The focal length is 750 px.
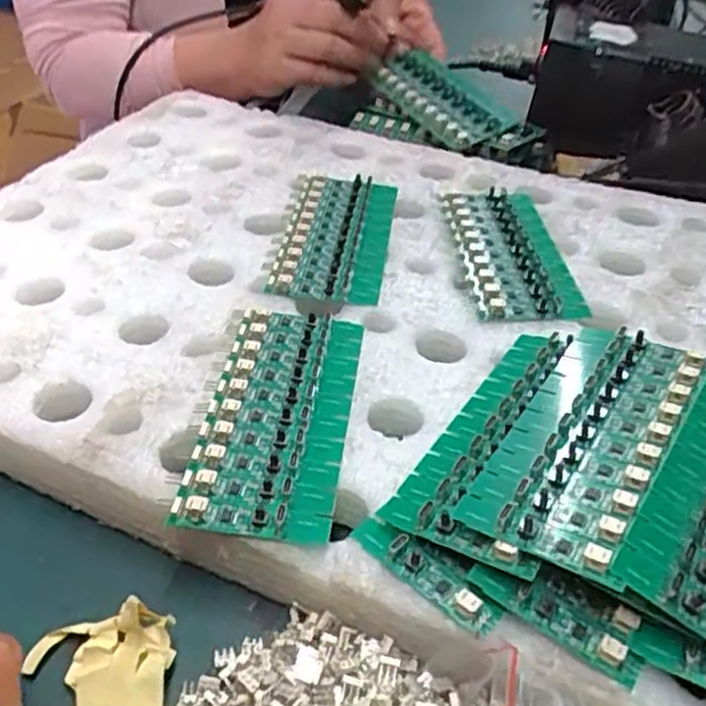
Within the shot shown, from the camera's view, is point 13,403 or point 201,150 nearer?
point 13,403

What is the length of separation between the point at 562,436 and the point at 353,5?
0.423m

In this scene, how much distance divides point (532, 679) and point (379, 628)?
0.187 feet

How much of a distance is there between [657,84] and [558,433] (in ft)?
1.511

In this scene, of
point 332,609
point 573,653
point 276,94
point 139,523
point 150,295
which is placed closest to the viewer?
point 573,653

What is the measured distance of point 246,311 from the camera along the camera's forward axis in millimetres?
390

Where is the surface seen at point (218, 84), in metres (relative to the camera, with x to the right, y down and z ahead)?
(-0.126, -0.250, 0.702)

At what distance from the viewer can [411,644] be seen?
0.274m

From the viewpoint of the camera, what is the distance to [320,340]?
37.5 centimetres

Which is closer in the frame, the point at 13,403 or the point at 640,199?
the point at 13,403

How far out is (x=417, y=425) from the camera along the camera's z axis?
0.341m

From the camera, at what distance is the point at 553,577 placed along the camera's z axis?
0.271 meters

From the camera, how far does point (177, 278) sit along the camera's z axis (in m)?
0.422

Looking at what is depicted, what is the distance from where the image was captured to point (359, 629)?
28.4cm

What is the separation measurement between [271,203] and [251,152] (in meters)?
0.081

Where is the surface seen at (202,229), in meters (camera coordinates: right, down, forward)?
(-0.093, -0.076, 0.463)

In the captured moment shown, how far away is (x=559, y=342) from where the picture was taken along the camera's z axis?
0.363 metres

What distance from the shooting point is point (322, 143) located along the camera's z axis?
0.573 meters

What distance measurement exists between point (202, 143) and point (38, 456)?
1.018 feet

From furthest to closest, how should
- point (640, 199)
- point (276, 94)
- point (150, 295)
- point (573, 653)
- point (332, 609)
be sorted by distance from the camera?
point (276, 94), point (640, 199), point (150, 295), point (332, 609), point (573, 653)

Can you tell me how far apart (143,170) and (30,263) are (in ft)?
0.429

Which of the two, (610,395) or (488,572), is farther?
(610,395)

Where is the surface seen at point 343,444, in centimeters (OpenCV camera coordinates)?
(-0.4, 4.0, 32.5)
